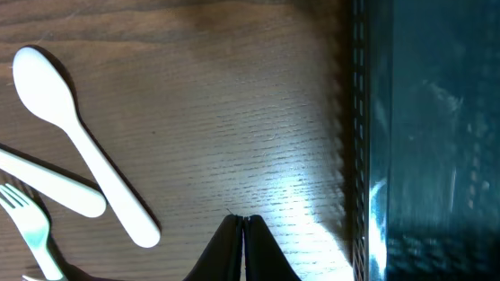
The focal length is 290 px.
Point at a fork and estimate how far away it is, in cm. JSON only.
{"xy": [27, 215], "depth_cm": 21.8}
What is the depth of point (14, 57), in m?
0.19
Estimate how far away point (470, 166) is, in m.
0.17
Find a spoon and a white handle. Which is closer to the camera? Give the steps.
Spoon: pixel (43, 91), depth ≈ 18.8 cm
White handle: pixel (141, 228), depth ≈ 21.5 cm
Compare the depths: 18.8 < 21.5
Closer: spoon
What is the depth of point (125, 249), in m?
0.23
